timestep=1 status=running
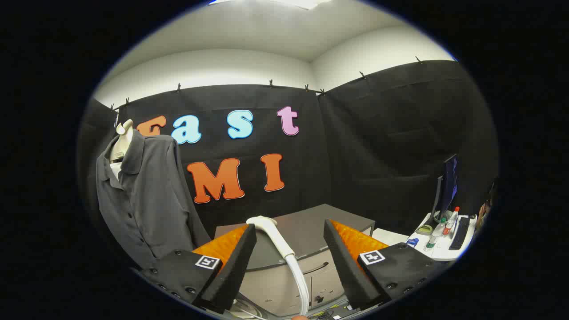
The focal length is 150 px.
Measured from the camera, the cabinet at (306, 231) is 438 millimetres away.
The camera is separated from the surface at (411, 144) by 701 millimetres.
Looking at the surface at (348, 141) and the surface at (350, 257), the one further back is the surface at (348, 141).
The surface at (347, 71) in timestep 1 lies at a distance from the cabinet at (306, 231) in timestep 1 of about 1759 millimetres.
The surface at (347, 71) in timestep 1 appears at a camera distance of 1195 millimetres.
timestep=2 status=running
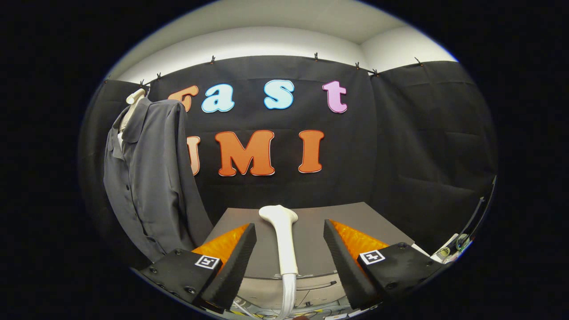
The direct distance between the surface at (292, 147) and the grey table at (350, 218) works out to 664 millimetres.
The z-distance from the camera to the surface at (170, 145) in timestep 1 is 324 millimetres.
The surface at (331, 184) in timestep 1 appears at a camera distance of 1340 millimetres.
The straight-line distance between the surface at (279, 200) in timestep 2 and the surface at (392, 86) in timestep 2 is 1352 millimetres.
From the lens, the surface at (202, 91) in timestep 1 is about 873 millimetres away.
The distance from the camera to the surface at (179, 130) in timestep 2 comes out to 272 millimetres.
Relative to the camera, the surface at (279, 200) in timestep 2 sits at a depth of 1025 millimetres.
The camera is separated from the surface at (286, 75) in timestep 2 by 837 millimetres.
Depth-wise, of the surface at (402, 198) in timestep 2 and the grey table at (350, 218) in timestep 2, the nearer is the grey table at (350, 218) in timestep 2.
